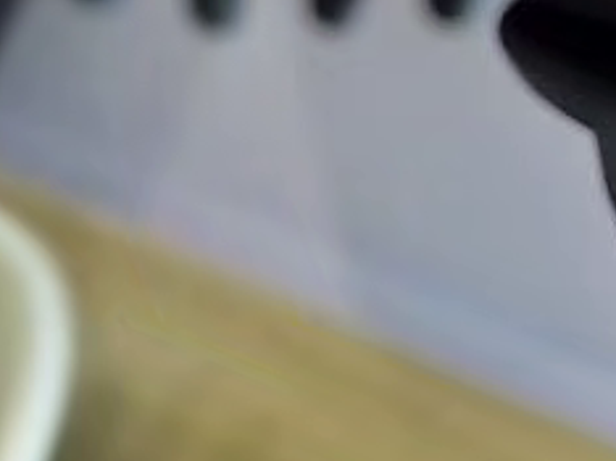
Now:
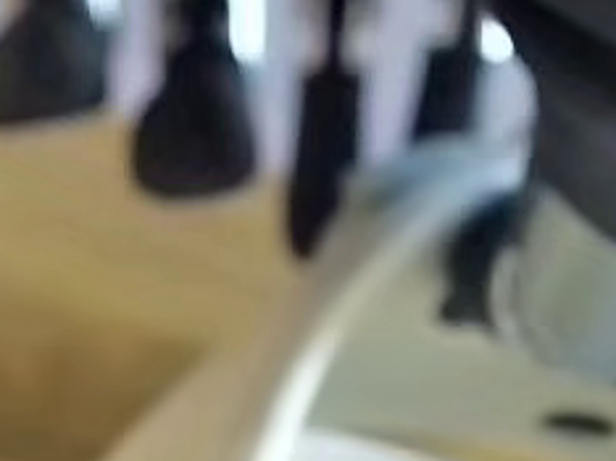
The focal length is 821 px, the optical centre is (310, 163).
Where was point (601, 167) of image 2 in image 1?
on the gripper
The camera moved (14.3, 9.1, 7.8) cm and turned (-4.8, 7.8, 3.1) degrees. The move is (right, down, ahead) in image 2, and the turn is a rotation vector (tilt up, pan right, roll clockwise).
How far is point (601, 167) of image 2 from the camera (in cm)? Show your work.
Same point in image 1: it moves with the camera, so can't triangulate
Estimated depth ≈ 8.4 cm
